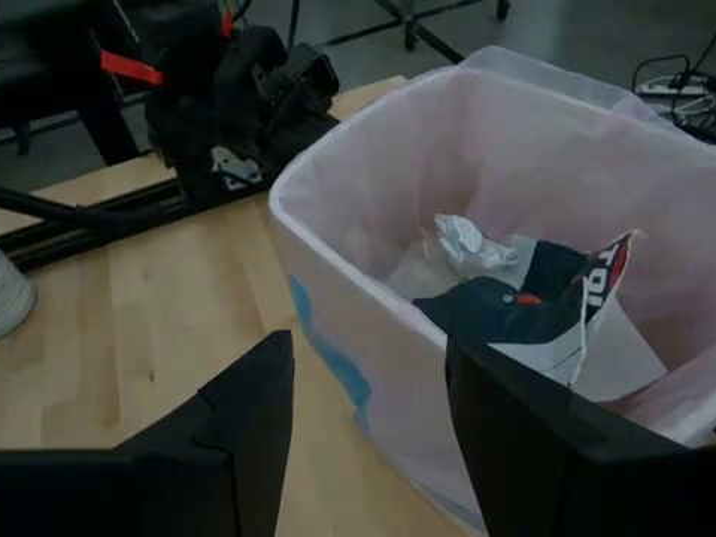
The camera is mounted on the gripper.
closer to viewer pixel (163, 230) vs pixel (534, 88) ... Pixel (534, 88).
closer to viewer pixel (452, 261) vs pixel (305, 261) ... Pixel (305, 261).
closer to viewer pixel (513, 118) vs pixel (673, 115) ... Pixel (513, 118).
